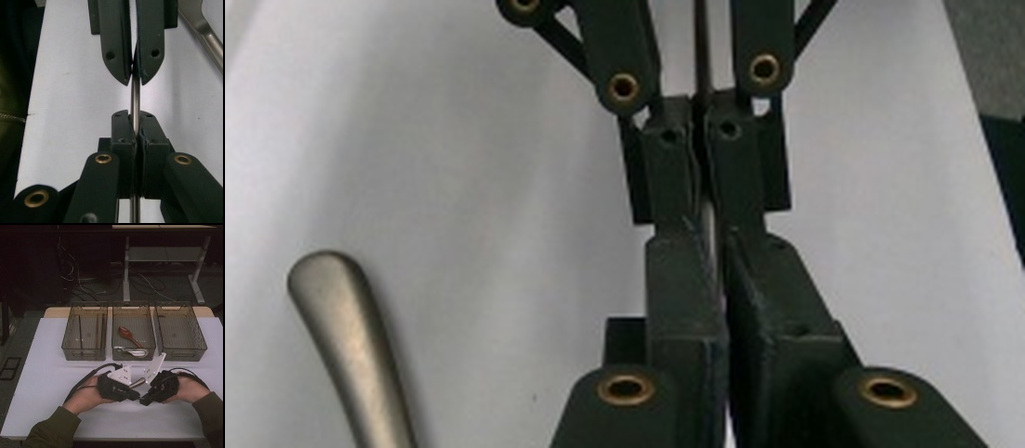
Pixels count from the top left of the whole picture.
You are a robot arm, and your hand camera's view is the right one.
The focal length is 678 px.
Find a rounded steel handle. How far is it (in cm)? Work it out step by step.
Location: (360, 365)
Edges: (332, 379), (391, 353)
Span in the image = sqrt((391 - 332)**2 + (379 - 353)**2) = 64 px
True span ~ 1.5 cm
Depth = focal length * true span / span in the image = 678 * 1.5 / 64 = 15.9 cm
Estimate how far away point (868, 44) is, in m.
0.226
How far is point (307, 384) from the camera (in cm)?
16.2
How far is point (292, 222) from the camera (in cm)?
18.4
